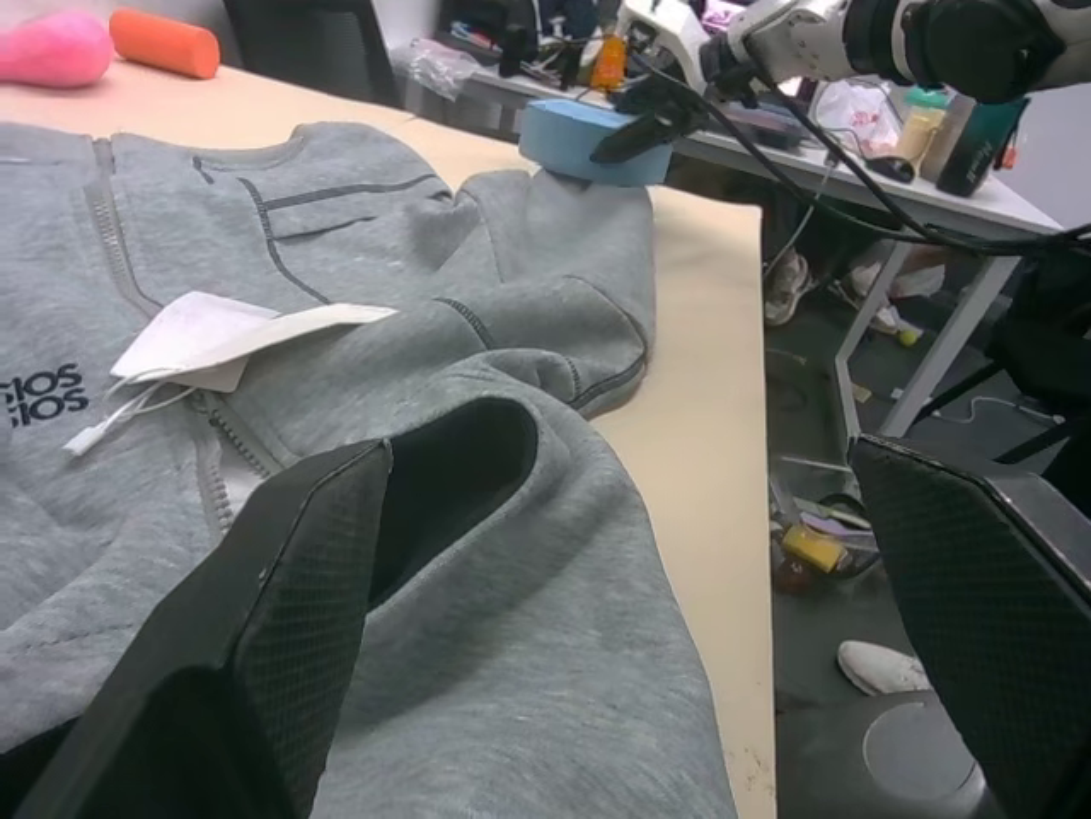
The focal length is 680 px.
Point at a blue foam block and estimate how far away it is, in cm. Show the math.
Pixel: (563, 128)
Endpoints: (586, 178), (603, 110)
Apparent span = √((603 - 586)² + (178 - 110)²) = 70 px
Real span ≈ 5.3 cm
Depth = focal length · real span / apparent span = 680 · 5.3 / 70 = 51.5 cm
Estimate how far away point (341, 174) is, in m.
0.441
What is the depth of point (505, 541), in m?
0.191
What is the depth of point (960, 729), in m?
0.075
